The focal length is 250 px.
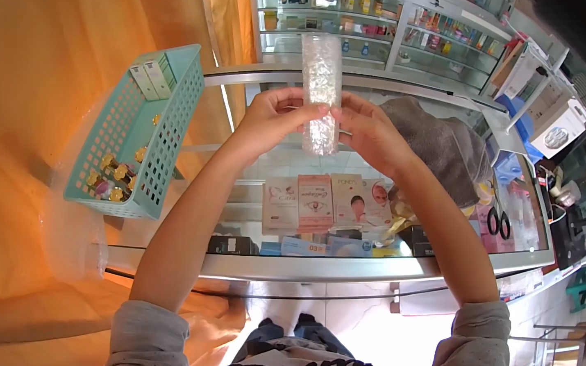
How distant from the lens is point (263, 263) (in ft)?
1.977

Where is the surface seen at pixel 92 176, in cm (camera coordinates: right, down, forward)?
(-28.1, -2.2, 27.3)

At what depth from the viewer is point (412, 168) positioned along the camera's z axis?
27.2 cm

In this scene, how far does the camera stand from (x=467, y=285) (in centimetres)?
23.8

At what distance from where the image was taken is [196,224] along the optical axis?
0.244m

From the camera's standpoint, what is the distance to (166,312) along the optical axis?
0.215 m

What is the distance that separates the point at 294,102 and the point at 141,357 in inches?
13.46

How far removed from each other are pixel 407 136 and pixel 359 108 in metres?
0.084

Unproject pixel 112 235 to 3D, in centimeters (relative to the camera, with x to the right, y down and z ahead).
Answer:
(-43.6, 11.1, 48.4)

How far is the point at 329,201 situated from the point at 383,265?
24.2cm

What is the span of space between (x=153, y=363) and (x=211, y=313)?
82.6 cm

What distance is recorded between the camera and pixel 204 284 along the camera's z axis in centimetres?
97.2

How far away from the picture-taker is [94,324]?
228mm

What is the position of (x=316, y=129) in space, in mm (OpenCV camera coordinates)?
(28, -63, 291)

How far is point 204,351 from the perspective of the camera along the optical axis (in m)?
0.648

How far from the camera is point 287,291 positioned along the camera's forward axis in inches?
46.88

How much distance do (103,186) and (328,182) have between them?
0.430 m
